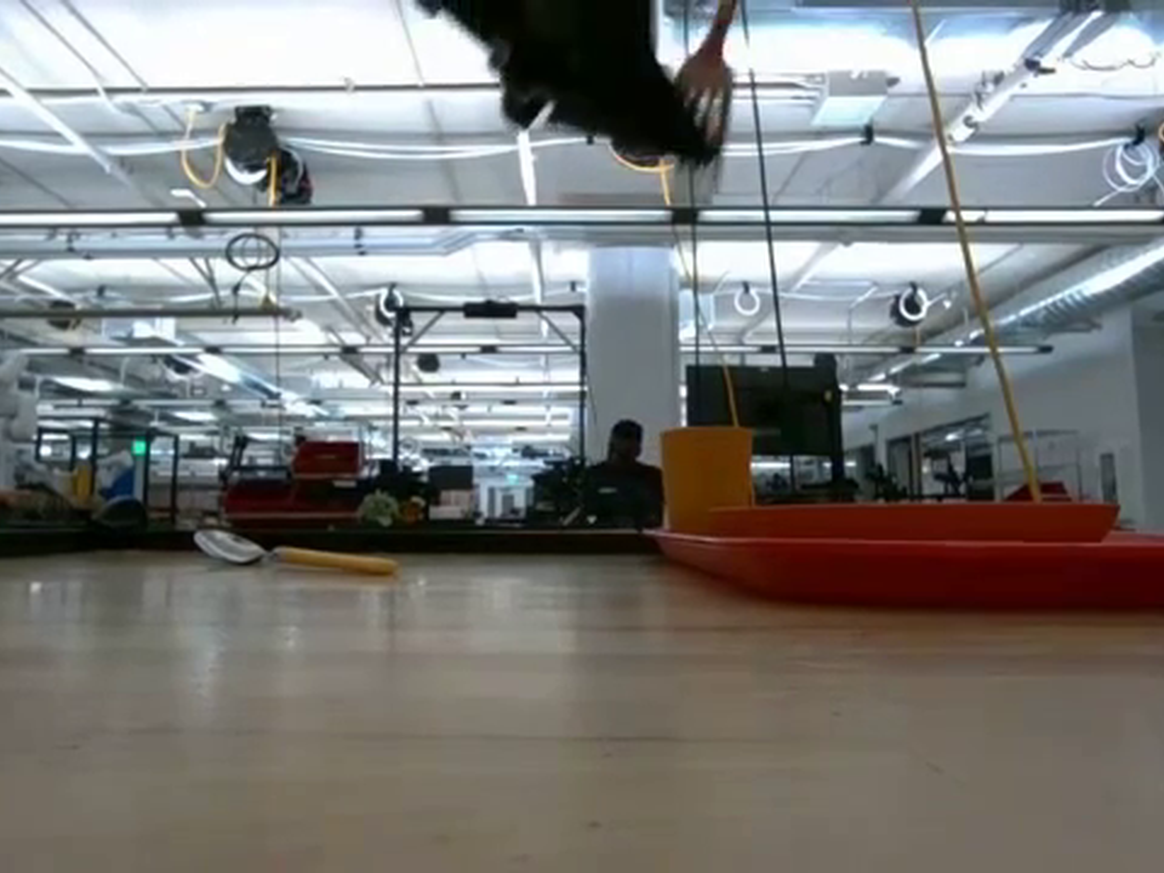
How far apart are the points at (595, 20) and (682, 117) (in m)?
0.06
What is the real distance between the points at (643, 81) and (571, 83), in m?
0.04
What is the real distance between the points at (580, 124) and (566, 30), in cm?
10.2
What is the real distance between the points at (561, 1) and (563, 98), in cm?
7.4
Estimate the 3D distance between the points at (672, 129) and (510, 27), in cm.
8.1
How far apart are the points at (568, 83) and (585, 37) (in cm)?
1.9
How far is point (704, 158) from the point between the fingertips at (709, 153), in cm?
0.7
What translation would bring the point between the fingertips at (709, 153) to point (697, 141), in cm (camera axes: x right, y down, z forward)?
-0.7, -0.2, -0.8
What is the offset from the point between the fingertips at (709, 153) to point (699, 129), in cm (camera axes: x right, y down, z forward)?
-0.6, -0.7, -1.0
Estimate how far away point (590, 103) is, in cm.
33.1
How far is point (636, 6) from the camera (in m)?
0.32
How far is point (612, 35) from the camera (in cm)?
31.5
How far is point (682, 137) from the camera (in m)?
0.35
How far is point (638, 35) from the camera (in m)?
0.33
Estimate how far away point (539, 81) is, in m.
0.36
